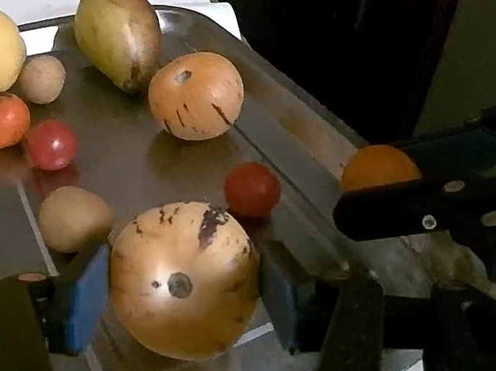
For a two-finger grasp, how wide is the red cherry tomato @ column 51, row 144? 0.025 m.
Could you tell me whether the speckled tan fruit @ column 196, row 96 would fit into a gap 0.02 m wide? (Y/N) N.
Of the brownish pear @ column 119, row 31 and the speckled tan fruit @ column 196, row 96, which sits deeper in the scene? The brownish pear.
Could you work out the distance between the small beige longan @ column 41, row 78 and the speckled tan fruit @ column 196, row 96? 0.092 m.
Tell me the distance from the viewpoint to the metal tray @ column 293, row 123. 0.286 m.
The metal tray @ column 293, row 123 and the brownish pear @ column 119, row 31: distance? 0.111 m.
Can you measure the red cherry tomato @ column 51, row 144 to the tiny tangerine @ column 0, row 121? 0.032 m.
